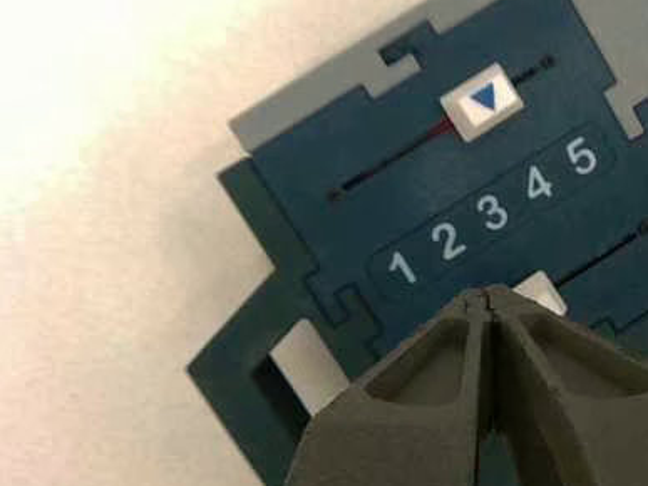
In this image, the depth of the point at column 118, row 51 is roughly 29cm.
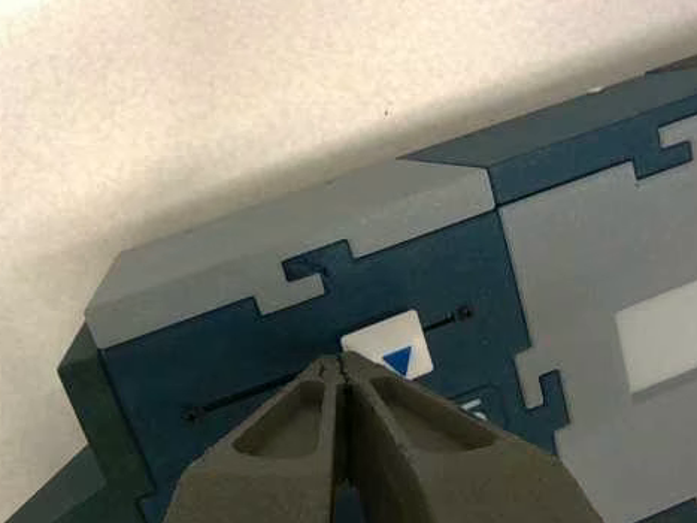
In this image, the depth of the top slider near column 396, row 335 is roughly 16cm.
